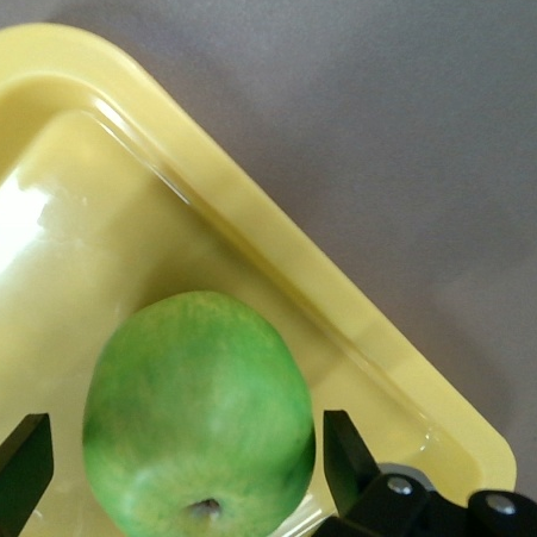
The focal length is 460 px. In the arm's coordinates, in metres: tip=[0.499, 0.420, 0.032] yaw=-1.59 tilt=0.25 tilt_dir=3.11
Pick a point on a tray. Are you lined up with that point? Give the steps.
Tray: at (13, 239)
Where the gripper would land: (187, 420)
Error right in the image ≈ -0.065 m
Error up in the image ≈ 0.058 m
Image right, in the arm's axes = (cos(yaw), sin(yaw)) = (cos(-1.59), sin(-1.59)) = (-0.019, -1.000)
Image up, in the arm's axes = (-sin(yaw), cos(yaw)) = (1.000, -0.019)
Move = error right × image right + error up × image up = -0.065 × (-0.019, -1.000) + 0.058 × (1.000, -0.019) = (0.059, 0.064) m
Target = tip + move = (0.499, 0.420) + (0.059, 0.064) = (0.558, 0.484) m
Distance to move = √(0.059² + 0.064²) = 0.087 m
Lined up (within 0.02 m)? 0.087 ≥ 0.02, so no
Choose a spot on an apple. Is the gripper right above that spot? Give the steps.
Apple: at (198, 413)
Where the gripper would land: (187, 420)
Error right in the image ≈ 0.004 m
Error up in the image ≈ 0.029 m
Image right, in the arm's axes = (cos(yaw), sin(yaw)) = (cos(-1.59), sin(-1.59)) = (-0.019, -1.000)
Image up, in the arm's axes = (-sin(yaw), cos(yaw)) = (1.000, -0.019)
Move = error right × image right + error up × image up = 0.004 × (-0.019, -1.000) + 0.029 × (1.000, -0.019) = (0.029, -0.005) m
Target = tip + move = (0.499, 0.420) + (0.029, -0.005) = (0.528, 0.415) m
Distance to move = √(0.029² + (-0.005)²) = 0.029 m
Lined up (within 0.02 m)? 0.029 ≥ 0.02, so no
